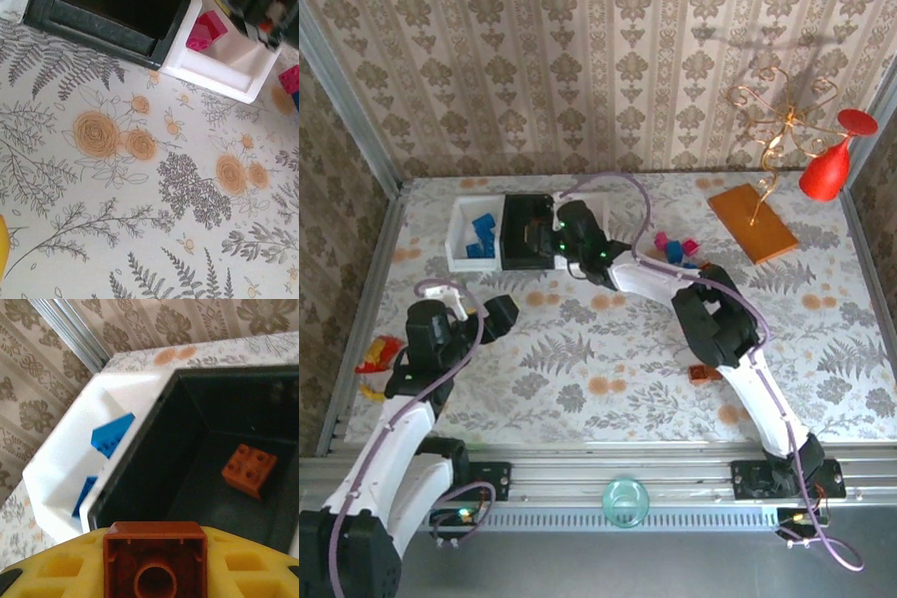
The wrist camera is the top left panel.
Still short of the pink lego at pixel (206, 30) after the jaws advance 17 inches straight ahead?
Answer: Nope
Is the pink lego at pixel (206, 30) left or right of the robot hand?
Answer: Right, as far as I can tell.
